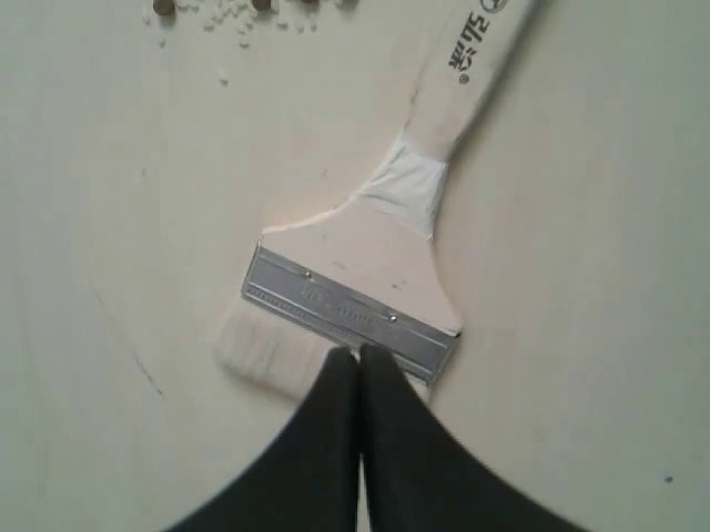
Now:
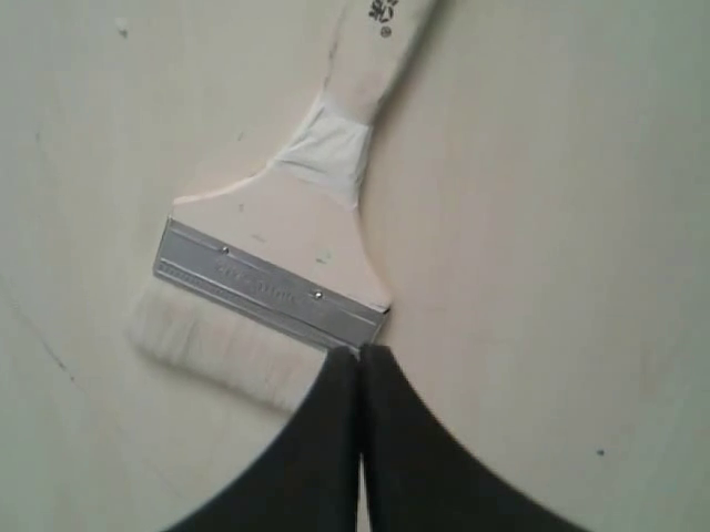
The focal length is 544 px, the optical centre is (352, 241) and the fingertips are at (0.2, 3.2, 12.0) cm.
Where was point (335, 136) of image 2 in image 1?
[414, 173]
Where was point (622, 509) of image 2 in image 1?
out of view
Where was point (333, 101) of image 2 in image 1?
[413, 141]
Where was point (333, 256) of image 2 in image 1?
[408, 283]
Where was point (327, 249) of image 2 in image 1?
[403, 276]
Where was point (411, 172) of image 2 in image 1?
[483, 205]
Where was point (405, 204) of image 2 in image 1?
[477, 235]
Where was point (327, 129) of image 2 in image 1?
[407, 166]
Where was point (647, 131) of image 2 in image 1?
out of view
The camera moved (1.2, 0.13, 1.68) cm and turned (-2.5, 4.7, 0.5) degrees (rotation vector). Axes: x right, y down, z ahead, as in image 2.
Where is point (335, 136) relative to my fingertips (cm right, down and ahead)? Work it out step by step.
Match in image 1: (414, 173)
Lens distortion: small
Without the rotation = (414, 173) rotated by (2.5, -4.7, -0.5) degrees = (369, 149)
Disparity in x = 369 - 335 = 34 px
Pixels from centre = 369 - 352 = 17 px
Depth = (focal length * move right - pixels from centre * move ahead) / disparity = (544 * 1.2 - 17 * 1.68) / 34 = (652.8 - 28.56) / 34 = 624.24 / 34 = 18.4 cm
Right of the camera = (x - centre x) * depth / focal length = (335 - 352) * 18.4 / 544 = -0.6 cm
Down from the camera = (y - centre y) * depth / focal length = (136 - 241) * 18.4 / 544 = -3.6 cm
From the fingertips = (right, down, depth) - fingertips = (-0.6, -3.6, 18.4) - (0.2, 3.2, 12.0) = (-0.8, -6.8, 6.4) cm
If I closed now, would that point be between the fingertips? no
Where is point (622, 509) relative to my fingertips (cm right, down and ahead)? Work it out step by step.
Match in image 1: out of view, so can't triangulate
Depth by eye ≈ 24.3 cm
Right of the camera ≈ 11.9 cm
Down from the camera ≈ 11.8 cm
From the fingertips = (right, down, depth) - fingertips = (11.9, 11.8, 24.3) - (0.2, 3.2, 12.0) = (11.7, 8.6, 12.3) cm
If I closed now, would that point be between the fingertips? no
